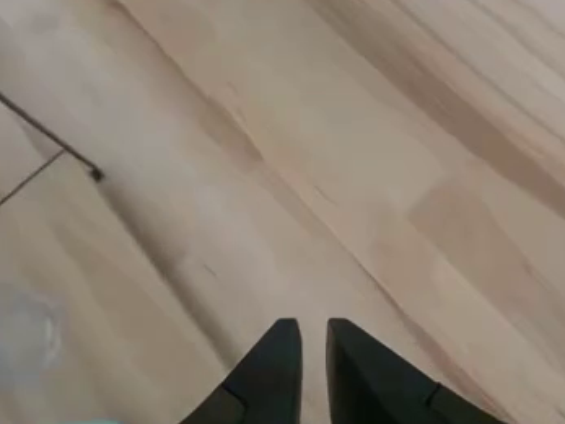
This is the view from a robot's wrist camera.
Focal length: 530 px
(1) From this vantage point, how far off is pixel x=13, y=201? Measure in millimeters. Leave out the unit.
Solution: 396
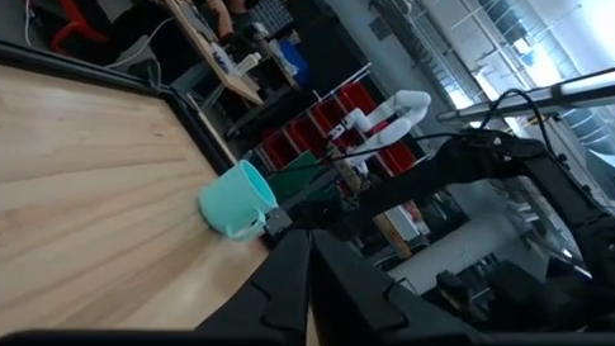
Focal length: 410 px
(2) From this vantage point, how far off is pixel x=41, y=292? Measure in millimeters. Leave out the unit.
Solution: 266
